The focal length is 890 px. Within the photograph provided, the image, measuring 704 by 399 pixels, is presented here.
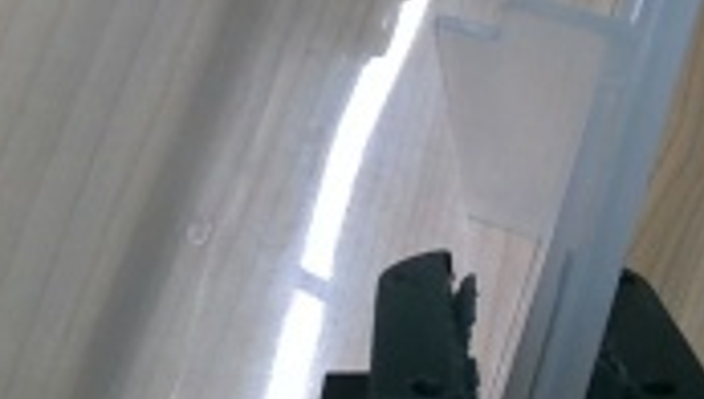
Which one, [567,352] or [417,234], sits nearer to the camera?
[567,352]

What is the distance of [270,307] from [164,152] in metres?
0.040

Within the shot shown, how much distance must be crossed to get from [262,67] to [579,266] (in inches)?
4.78

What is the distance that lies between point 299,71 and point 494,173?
4.7cm

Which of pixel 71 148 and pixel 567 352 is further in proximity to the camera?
pixel 71 148

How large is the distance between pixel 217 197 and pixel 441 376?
11.4 cm

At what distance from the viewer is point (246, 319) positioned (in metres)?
0.180

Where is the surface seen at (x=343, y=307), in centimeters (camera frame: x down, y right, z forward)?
(2.2, -0.1, 17.8)

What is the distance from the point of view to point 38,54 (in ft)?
0.657

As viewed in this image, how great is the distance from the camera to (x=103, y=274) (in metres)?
0.187

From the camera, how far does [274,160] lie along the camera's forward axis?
0.187 metres

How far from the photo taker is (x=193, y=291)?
183 mm

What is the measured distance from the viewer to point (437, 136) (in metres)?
0.183

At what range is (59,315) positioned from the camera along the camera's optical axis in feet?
0.611

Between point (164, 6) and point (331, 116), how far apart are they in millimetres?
45

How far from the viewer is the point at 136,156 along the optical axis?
0.192 meters

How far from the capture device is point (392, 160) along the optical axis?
18.3 centimetres

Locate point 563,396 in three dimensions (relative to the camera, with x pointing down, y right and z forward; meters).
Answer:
(0.019, 0.020, 0.081)

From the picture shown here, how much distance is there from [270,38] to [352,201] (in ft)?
0.131

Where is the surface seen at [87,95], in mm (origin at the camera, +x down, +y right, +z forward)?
(-22, -56, 196)

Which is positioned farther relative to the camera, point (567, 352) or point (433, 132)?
point (433, 132)
